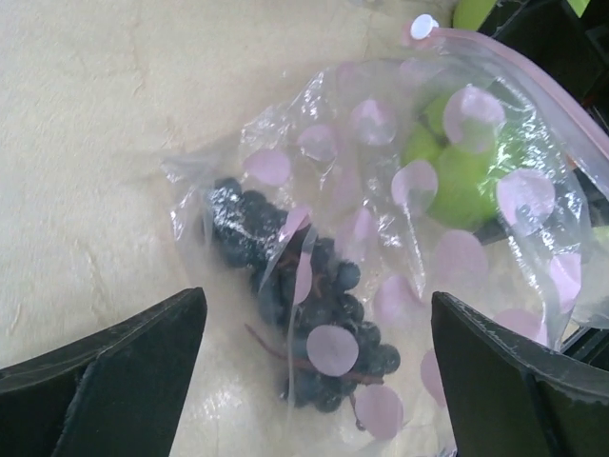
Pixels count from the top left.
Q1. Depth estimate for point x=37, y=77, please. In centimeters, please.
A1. Roughly 21 cm.

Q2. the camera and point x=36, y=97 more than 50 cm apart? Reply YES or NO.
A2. NO

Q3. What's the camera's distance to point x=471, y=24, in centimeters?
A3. I'd say 34 cm.

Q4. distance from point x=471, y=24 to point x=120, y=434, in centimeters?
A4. The distance is about 38 cm.

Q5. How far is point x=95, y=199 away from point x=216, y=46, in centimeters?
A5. Just about 12 cm.

